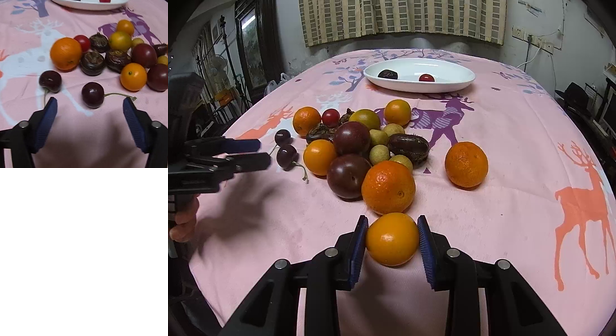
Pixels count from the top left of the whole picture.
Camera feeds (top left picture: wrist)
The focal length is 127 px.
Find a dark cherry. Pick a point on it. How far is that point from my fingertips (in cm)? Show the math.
Where the fingertips would meet: pixel (89, 101), depth ≈ 13.1 cm
Dark cherry: pixel (93, 94), depth ≈ 14.0 cm
Forward = object depth − fingertip depth = 14.0 − 13.1 = 0.9 cm
Right of the fingertips ≈ 0.4 cm
Down from the fingertips ≈ -0.5 cm
Total distance = √(forward² + right² + down²) = √(0.9² + 0.4² + (-0.5)²) = 1.1 cm
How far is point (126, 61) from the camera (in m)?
0.18
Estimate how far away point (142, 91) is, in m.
0.17
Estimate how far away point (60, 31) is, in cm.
23.9
